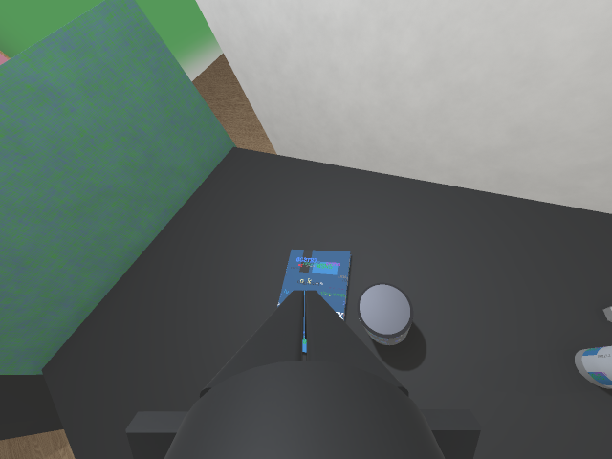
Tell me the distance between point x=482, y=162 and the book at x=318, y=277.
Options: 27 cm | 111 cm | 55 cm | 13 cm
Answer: 55 cm
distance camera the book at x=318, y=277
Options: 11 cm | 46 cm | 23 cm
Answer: 46 cm
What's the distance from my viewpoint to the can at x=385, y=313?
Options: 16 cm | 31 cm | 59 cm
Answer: 31 cm
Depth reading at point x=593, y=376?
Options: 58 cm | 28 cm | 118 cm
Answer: 28 cm
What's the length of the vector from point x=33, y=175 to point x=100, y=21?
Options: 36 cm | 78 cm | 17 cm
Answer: 36 cm
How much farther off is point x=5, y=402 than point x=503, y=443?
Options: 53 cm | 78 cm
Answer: 78 cm
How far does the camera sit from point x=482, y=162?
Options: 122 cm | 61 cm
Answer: 61 cm
